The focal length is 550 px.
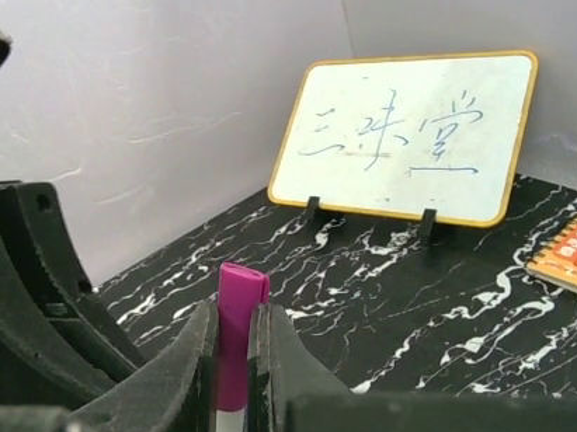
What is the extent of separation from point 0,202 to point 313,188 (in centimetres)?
53.9

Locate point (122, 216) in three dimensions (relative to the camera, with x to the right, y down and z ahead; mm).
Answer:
(-225, 1, 742)

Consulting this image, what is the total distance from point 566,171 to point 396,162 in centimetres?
19.5

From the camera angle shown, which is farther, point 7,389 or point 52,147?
point 52,147

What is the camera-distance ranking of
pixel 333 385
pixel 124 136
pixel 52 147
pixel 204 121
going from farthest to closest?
pixel 204 121 > pixel 124 136 > pixel 52 147 > pixel 333 385

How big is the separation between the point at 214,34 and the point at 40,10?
21.6 centimetres

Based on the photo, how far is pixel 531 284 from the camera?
524mm

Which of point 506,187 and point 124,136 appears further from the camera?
point 124,136

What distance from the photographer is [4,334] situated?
0.144 m

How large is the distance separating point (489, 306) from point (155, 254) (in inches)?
17.08

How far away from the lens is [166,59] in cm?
71.1

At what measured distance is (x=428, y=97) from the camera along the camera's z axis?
2.195 ft

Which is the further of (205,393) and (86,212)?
(86,212)

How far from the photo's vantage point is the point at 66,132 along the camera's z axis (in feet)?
2.195

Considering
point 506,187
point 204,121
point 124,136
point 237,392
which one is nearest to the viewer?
point 237,392

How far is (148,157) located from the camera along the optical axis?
73.6 centimetres

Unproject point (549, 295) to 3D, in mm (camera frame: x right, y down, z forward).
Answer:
(239, 73, 507)

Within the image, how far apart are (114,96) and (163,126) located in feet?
0.250

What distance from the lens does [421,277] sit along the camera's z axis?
57.0 centimetres

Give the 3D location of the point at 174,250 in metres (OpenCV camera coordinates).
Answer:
(-0.154, 0.047, 0.739)

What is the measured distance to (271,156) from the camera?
0.846 m

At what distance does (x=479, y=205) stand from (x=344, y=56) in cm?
38.3

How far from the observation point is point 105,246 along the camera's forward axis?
735 mm
